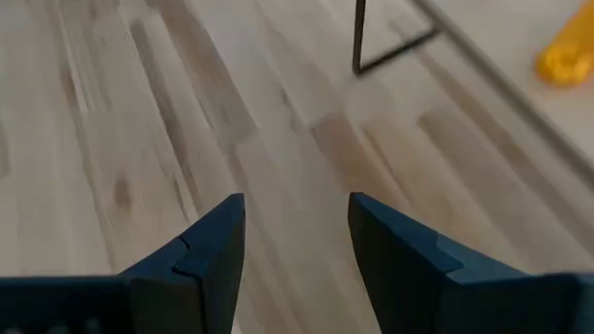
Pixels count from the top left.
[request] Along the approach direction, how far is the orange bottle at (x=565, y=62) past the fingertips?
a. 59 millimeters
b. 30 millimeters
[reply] a. 59 millimeters
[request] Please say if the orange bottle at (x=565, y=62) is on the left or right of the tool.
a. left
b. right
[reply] b. right
